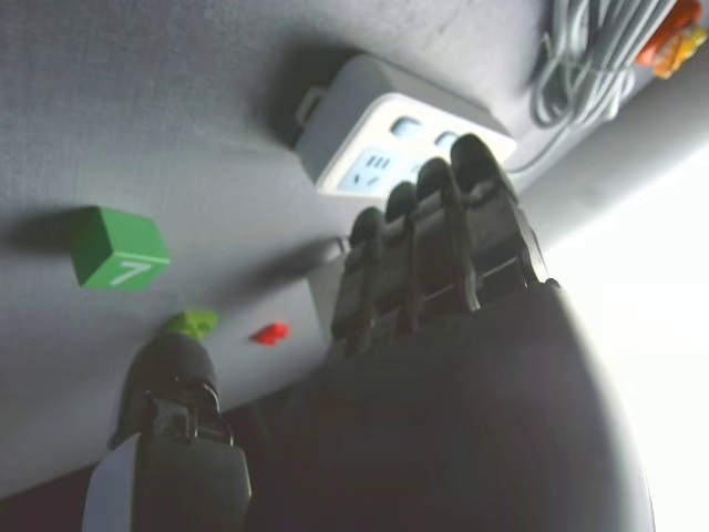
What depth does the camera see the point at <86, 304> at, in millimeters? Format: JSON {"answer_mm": 216}
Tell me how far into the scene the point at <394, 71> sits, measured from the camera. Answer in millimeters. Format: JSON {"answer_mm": 176}
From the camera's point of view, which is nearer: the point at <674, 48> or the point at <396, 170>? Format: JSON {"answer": "point at <396, 170>"}
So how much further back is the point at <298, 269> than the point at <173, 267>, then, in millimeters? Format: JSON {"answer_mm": 97}
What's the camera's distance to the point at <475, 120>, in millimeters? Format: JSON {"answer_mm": 220}
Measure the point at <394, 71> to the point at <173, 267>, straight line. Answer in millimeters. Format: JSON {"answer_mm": 176}
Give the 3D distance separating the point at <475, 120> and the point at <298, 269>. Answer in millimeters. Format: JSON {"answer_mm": 191}
